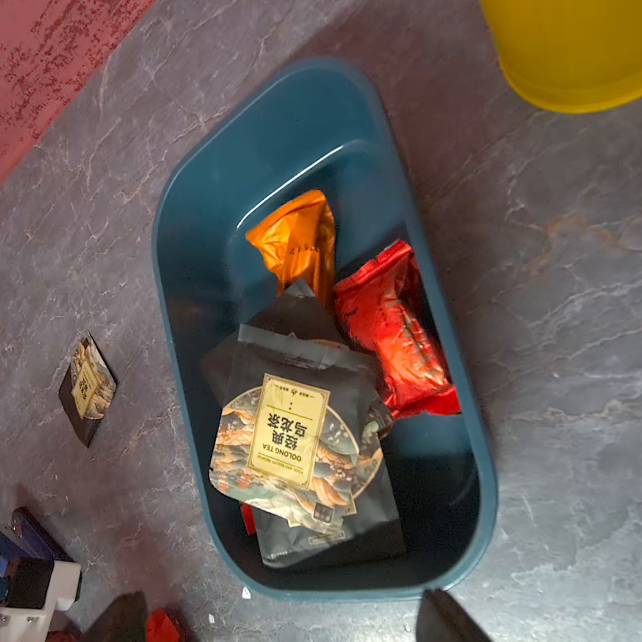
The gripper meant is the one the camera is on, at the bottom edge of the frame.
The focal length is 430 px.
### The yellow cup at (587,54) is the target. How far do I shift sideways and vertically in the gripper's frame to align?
Right: 11.6 centimeters, up: 11.6 centimeters.

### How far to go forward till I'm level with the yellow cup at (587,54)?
About 13.3 centimeters.

